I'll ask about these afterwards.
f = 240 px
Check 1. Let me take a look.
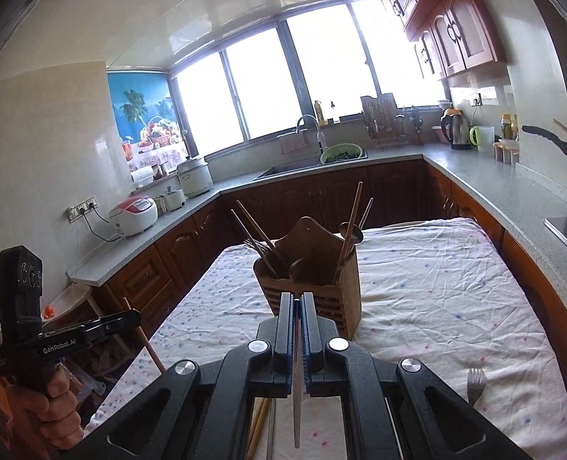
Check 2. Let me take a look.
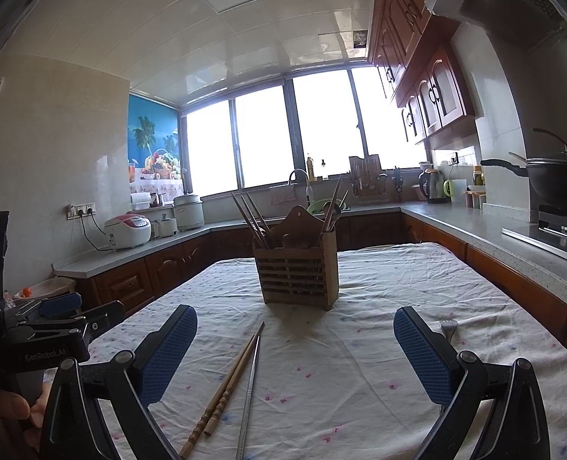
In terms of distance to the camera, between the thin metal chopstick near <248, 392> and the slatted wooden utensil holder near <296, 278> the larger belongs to the slatted wooden utensil holder.
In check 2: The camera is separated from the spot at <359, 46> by 163 centimeters.
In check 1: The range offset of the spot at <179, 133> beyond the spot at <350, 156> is 70 centimeters.
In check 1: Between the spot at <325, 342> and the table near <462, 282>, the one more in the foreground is the spot at <325, 342>.
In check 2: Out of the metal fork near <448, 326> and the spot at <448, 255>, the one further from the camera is the spot at <448, 255>.
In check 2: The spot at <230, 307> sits 46 centimeters from the camera.
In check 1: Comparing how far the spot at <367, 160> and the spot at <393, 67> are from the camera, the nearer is the spot at <367, 160>.
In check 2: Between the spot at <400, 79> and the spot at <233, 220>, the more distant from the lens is the spot at <233, 220>.
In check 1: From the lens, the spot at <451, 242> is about 47 centimeters away.
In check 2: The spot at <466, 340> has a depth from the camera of 21 centimeters.
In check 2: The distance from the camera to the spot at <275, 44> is 159 centimeters.
